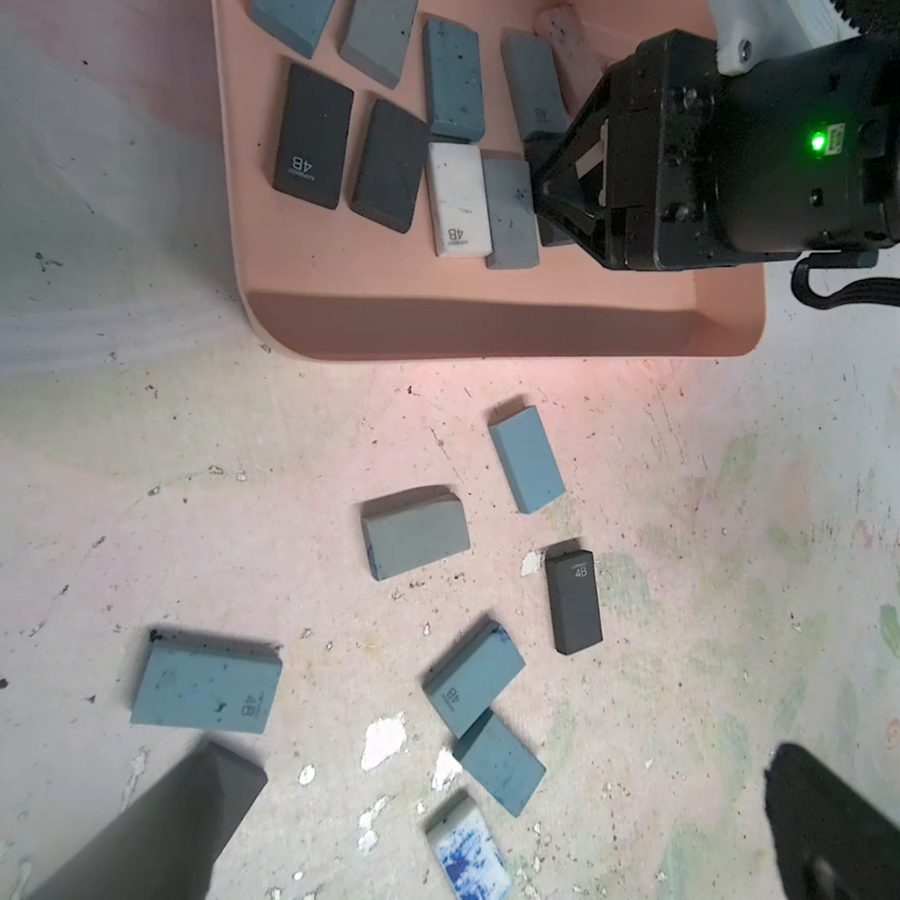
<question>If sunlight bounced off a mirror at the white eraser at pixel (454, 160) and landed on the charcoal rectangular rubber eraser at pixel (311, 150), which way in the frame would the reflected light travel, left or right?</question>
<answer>left</answer>
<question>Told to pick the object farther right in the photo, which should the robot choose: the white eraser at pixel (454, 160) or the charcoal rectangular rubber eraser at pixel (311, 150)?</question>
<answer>the white eraser</answer>
